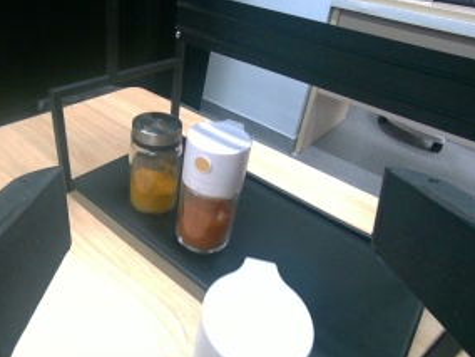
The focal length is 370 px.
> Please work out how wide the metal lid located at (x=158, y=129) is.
0.051m
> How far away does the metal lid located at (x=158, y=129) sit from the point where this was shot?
0.381m
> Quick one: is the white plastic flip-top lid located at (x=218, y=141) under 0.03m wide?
no
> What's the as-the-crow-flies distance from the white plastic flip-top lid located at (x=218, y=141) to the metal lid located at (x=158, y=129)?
0.088m
